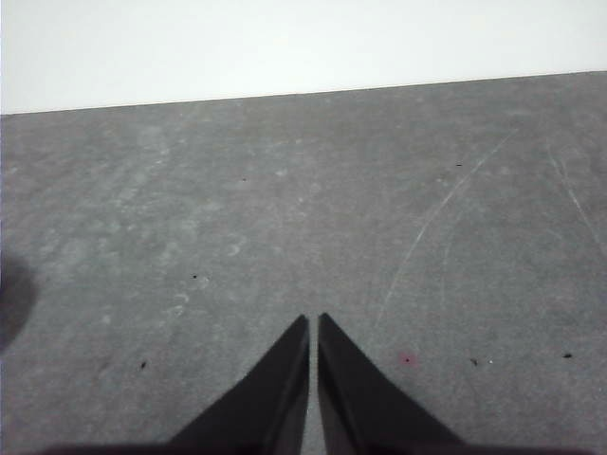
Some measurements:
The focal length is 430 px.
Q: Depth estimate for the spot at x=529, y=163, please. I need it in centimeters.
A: I'd estimate 44.3 centimeters.
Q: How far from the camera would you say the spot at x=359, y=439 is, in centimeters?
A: Its depth is about 6.8 centimeters.
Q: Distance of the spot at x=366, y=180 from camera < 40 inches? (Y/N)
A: Y
